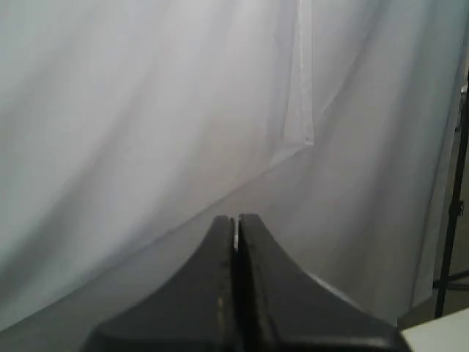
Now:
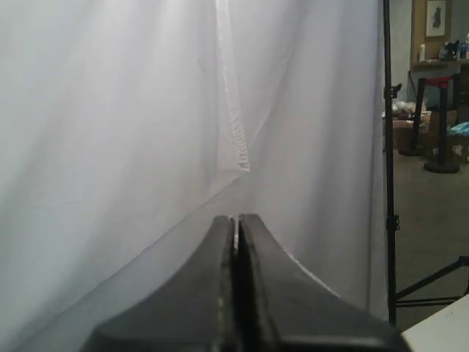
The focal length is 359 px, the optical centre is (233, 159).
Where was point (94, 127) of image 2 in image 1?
[174, 92]
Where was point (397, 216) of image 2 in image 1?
[462, 202]
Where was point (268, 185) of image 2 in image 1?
[329, 161]
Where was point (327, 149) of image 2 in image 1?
[396, 130]
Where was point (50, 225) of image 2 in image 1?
[132, 177]
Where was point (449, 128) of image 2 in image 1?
out of view
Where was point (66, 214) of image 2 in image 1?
[145, 168]
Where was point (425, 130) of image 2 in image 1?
out of view
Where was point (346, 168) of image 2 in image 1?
[414, 151]
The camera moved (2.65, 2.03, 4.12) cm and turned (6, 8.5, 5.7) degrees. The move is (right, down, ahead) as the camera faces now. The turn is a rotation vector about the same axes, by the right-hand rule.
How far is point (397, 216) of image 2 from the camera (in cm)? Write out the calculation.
Match in image 1: (462, 202)
Lens distortion: small
Corrected for the turn = (462, 202) rotated by (-6, -8.5, -5.7) degrees = (400, 217)
Parallax in x = 400 - 397 = 3 px, too small to triangulate
Depth ≈ 118.4 cm
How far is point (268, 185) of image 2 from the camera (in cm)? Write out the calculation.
Match in image 1: (329, 161)
Lens distortion: small
Corrected for the turn = (329, 161) rotated by (-6, -8.5, -5.7) degrees = (276, 191)
Parallax in x = 276 - 268 = 8 px, too small to triangulate
Depth ≈ 101.1 cm
